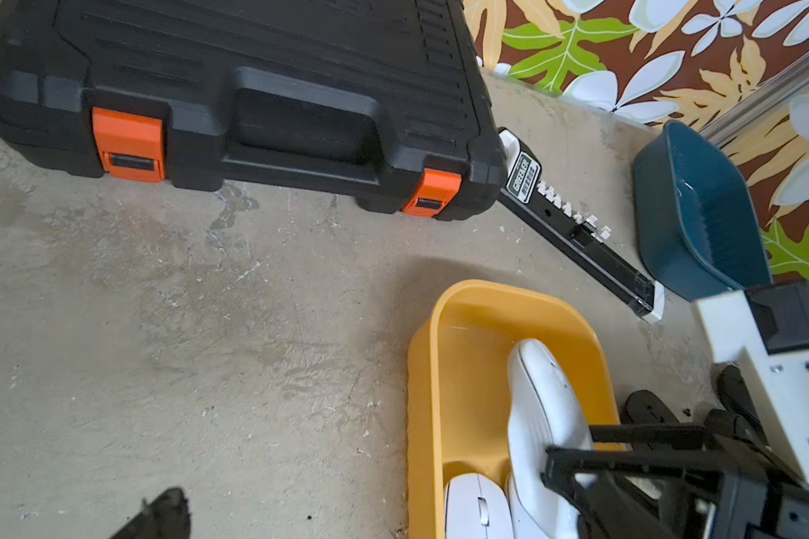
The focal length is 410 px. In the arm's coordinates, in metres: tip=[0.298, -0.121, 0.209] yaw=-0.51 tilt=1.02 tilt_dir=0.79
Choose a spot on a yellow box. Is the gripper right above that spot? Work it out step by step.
Yellow box: at (425, 438)
Where the gripper would land: (265, 512)
Gap right in the picture ≈ 0.087 m
Gap up in the picture ≈ 0.039 m
Picture right, in the arm's axes = (cos(yaw), sin(yaw)) = (cos(-0.51), sin(-0.51)) = (0.873, -0.488)
Picture up, in the arm's axes = (-sin(yaw), cos(yaw)) = (0.488, 0.873)
Move = gap right * picture right + gap up * picture up = 0.087 * (0.873, -0.488) + 0.039 * (0.488, 0.873) = (0.095, -0.008) m
New position = tip + move = (0.298, -0.121) + (0.095, -0.008) = (0.393, -0.129) m
Distance to move = sqrt(0.095^2 + (-0.008)^2) = 0.095 m
Lined up (within 0.02 m)? 0.095 >= 0.02, so no
